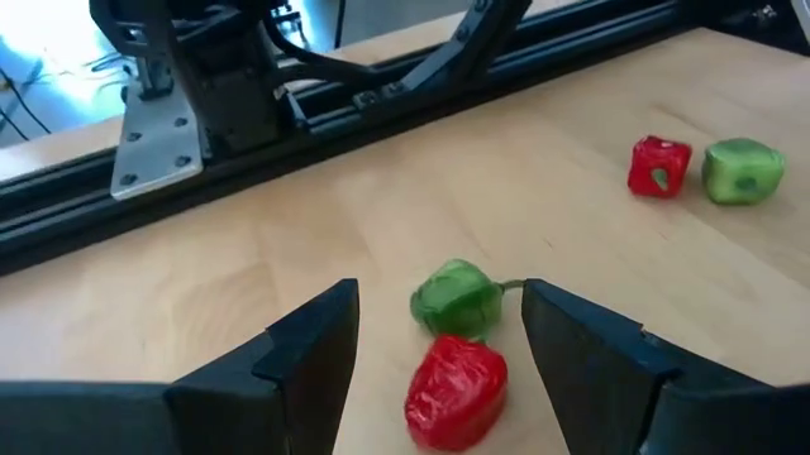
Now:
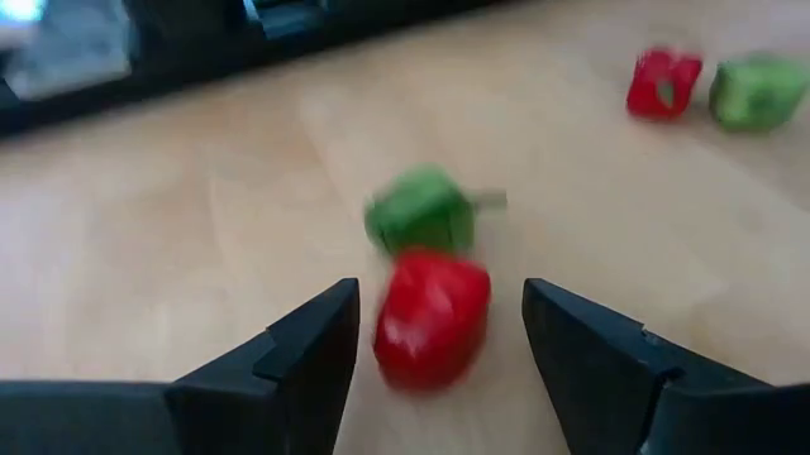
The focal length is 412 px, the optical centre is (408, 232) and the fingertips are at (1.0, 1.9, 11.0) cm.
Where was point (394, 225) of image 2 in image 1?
[434, 309]
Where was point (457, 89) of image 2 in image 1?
[479, 177]
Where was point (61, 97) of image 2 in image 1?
[148, 195]
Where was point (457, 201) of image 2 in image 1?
[488, 287]
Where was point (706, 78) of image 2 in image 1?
[697, 161]
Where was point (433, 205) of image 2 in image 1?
[467, 291]
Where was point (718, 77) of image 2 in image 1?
[707, 160]
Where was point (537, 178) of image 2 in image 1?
[554, 261]
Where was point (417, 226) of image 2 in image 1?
[453, 310]
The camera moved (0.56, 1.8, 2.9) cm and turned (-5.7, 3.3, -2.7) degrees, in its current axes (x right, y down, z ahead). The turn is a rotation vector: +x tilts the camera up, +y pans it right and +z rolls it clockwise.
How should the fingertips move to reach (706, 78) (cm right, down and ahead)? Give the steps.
In image 1: (697, 161)
Lens distortion: small
Without the rotation = (697, 161) rotated by (5.7, -3.3, 2.7) degrees = (672, 135)
Parallax in y = 135 - 78 = 57 px
Pixels from centre = 135 - 232 = -97 px
Depth = (focal length × move down - pixels from centre × move ahead) / parallax = (412 × 1.8 - (-97) × 2.9) / 57 = (741.6 - (-281.3)) / 57 = 1022.9 / 57 = 17.9 cm
Right of the camera ≈ 13.2 cm
Down from the camera ≈ -6.8 cm
Offset = (right, down, depth) - fingertips = (13.2, -6.8, 17.9) - (1.0, 1.9, 11.0) = (12.2, -8.7, 6.9) cm
Would closing now pinch that exact spot? no
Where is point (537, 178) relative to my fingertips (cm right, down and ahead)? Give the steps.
In image 1: (554, 261)
Lens distortion: small
Without the rotation = (554, 261) rotated by (5.7, -3.3, 2.7) degrees = (527, 226)
Parallax in y = 226 - 178 = 48 px
Pixels from centre = 226 - 232 = -6 px
Depth = (focal length × move down - pixels from centre × move ahead) / parallax = (412 × 1.8 - (-6) × 2.9) / 48 = (741.6 - (-17.4)) / 48 = 759 / 48 = 15.8 cm
Right of the camera = (x - centre x) × depth / focal length = (537 - 408) × 15.8 / 412 = 4.9 cm
Down from the camera = (y - centre y) × depth / focal length = (178 - 232) × 15.8 / 412 = -2.1 cm
Offset = (right, down, depth) - fingertips = (4.9, -2.1, 15.8) - (1.0, 1.9, 11.0) = (3.9, -4.0, 4.8) cm
Would closing now pinch that exact spot? no
